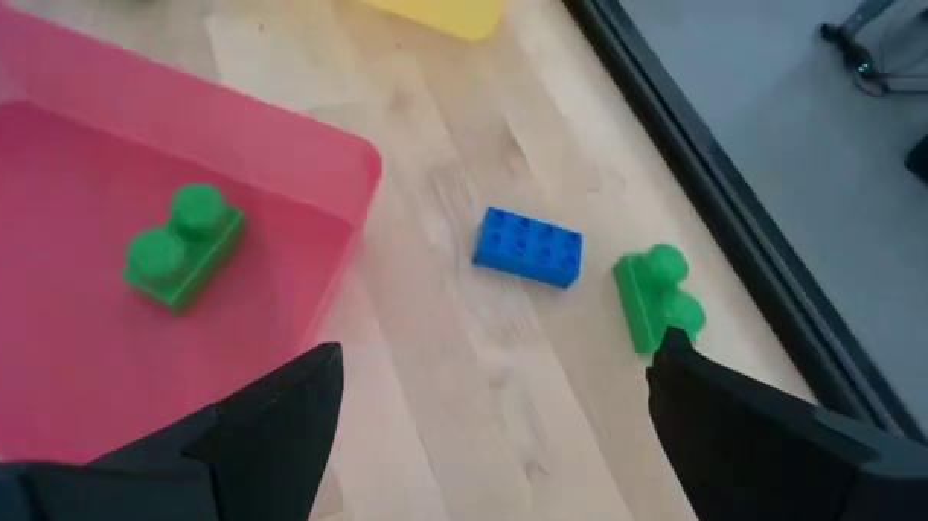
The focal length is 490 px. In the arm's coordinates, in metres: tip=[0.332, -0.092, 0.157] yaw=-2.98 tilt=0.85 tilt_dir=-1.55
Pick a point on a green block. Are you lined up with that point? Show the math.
Green block: pixel (177, 253)
Going straight down, the gripper lands at: (412, 457)
Error right in the picture ≈ -0.123 m
Error up in the picture ≈ 0.085 m
Picture right, in the arm's axes = (cos(yaw), sin(yaw)) = (cos(-2.98), sin(-2.98)) = (-0.987, -0.161)
Picture up, in the arm's axes = (-sin(yaw), cos(yaw)) = (0.161, -0.987)
Move = error right * picture right + error up * picture up = -0.123 * (-0.987, -0.161) + 0.085 * (0.161, -0.987) = (0.135, -0.064) m
New position = tip + move = (0.332, -0.092) + (0.135, -0.064) = (0.467, -0.156) m
Distance to move = sqrt(0.135^2 + (-0.064)^2) = 0.149 m
Lined up (within 0.02 m)? 0.149 >= 0.02, so no
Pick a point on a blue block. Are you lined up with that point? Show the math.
Blue block: pixel (529, 249)
Going straight down, the gripper lands at: (412, 457)
Error right in the picture ≈ 0.064 m
Error up in the picture ≈ 0.118 m
Picture right, in the arm's axes = (cos(yaw), sin(yaw)) = (cos(-2.98), sin(-2.98)) = (-0.987, -0.161)
Picture up, in the arm's axes = (-sin(yaw), cos(yaw)) = (0.161, -0.987)
Move = error right * picture right + error up * picture up = 0.064 * (-0.987, -0.161) + 0.118 * (0.161, -0.987) = (-0.044, -0.127) m
New position = tip + move = (0.332, -0.092) + (-0.044, -0.127) = (0.288, -0.219) m
Distance to move = sqrt((-0.044)^2 + (-0.127)^2) = 0.134 m
Lined up (within 0.02 m)? 0.134 >= 0.02, so no
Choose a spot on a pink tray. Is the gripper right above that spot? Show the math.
Pink tray: pixel (90, 128)
Going straight down, the gripper lands at: (412, 457)
Error right in the picture ≈ -0.206 m
Error up in the picture ≈ 0.184 m
Picture right, in the arm's axes = (cos(yaw), sin(yaw)) = (cos(-2.98), sin(-2.98)) = (-0.987, -0.161)
Picture up, in the arm's axes = (-sin(yaw), cos(yaw)) = (0.161, -0.987)
Move = error right * picture right + error up * picture up = -0.206 * (-0.987, -0.161) + 0.184 * (0.161, -0.987) = (0.233, -0.148) m
New position = tip + move = (0.332, -0.092) + (0.233, -0.148) = (0.565, -0.240) m
Distance to move = sqrt(0.233^2 + (-0.148)^2) = 0.276 m
Lined up (within 0.02 m)? 0.276 >= 0.02, so no
